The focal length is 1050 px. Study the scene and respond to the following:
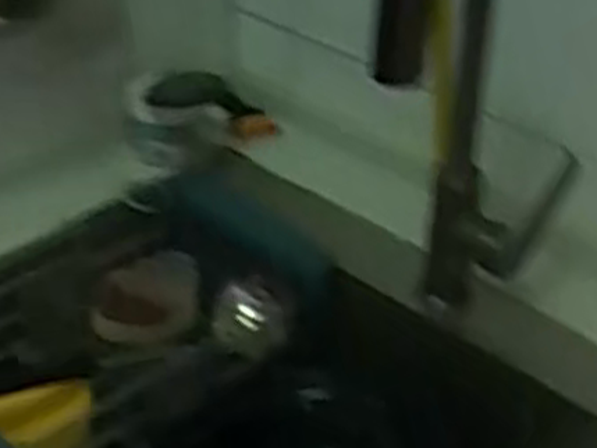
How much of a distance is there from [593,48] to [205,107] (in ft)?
1.550

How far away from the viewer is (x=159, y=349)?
90.8cm

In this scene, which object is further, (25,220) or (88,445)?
(25,220)

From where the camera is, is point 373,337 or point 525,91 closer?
point 373,337

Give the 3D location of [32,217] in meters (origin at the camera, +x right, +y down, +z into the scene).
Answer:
(-0.248, -0.006, 0.999)

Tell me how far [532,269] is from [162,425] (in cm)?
33.9

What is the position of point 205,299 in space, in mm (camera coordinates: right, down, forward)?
(-89, 73, 1016)

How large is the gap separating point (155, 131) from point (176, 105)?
38mm

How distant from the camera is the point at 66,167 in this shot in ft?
3.338

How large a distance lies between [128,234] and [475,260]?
35.2cm

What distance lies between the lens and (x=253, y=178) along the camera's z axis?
1.089 meters

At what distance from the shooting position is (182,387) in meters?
0.895

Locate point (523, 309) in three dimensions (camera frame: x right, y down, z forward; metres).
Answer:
(0.200, 0.076, 0.921)

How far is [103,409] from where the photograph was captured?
847 millimetres

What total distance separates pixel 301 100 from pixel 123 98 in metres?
0.191

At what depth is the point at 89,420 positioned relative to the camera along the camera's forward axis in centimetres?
84.2

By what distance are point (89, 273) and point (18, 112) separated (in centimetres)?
16.5

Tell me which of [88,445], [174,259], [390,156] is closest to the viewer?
[88,445]

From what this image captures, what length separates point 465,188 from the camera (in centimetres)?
83.4

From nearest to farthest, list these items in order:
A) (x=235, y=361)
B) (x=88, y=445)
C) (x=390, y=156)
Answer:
(x=88, y=445) → (x=235, y=361) → (x=390, y=156)

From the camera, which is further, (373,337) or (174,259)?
(174,259)

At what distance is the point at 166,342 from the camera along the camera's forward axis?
3.090 feet

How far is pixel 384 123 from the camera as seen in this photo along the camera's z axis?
1.140 m
